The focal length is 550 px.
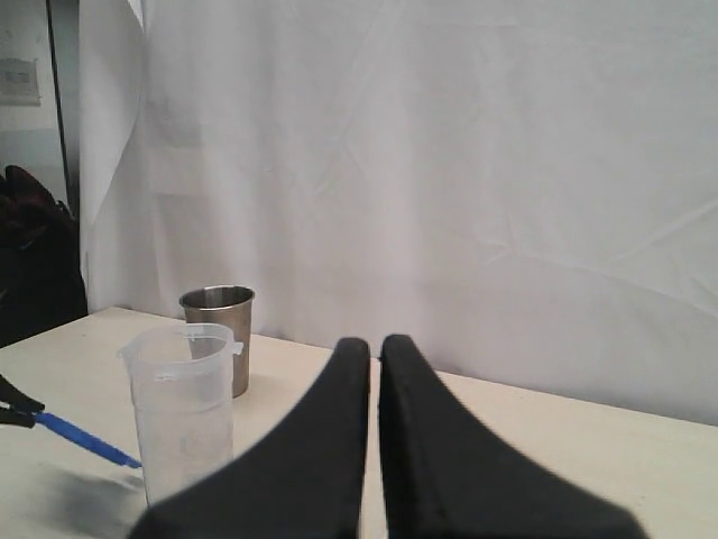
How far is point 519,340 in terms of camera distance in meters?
0.753

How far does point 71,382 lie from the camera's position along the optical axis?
737 millimetres

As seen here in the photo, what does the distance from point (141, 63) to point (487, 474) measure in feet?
3.094

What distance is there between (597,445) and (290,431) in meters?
0.621

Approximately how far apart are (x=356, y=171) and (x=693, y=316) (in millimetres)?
465

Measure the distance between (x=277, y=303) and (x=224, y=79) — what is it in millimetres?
352

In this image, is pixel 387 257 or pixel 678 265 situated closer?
pixel 678 265

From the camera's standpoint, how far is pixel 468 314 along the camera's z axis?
2.533ft

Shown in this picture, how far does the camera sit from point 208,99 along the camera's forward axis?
851 mm

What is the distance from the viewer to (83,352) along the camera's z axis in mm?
833

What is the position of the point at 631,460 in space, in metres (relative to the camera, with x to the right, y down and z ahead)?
(0.282, 0.220, 0.578)

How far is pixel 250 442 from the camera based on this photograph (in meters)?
0.597

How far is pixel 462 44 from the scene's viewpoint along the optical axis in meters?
0.709

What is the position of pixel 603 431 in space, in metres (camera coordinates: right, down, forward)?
(0.277, 0.208, 0.633)

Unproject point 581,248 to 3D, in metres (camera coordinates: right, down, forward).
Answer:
(0.282, 0.001, 0.703)

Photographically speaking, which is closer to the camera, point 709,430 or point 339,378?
point 339,378

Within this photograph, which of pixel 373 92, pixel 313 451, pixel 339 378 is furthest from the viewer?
pixel 373 92

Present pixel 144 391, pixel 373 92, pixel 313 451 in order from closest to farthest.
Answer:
pixel 313 451 < pixel 144 391 < pixel 373 92

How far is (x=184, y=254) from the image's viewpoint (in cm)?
92.2

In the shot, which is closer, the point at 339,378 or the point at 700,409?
the point at 339,378

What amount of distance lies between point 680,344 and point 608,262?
129 mm

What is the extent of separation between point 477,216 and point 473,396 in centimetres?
23.5

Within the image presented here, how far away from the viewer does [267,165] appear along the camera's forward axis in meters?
0.839
